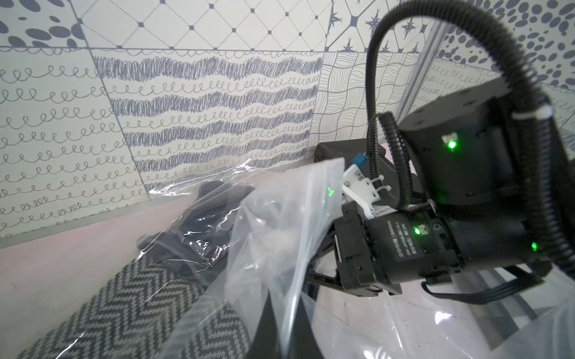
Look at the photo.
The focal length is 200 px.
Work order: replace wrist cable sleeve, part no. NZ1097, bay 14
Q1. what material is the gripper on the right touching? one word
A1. Plastic

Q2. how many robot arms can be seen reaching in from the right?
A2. Just one

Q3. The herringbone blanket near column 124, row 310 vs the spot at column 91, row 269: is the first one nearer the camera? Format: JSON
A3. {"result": true}

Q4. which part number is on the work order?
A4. The part number is NZ1097.

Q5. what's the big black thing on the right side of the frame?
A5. It's a robot arm with a ribbed black cable hose and green lights.

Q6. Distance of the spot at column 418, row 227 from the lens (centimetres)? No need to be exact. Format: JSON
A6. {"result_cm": 16}

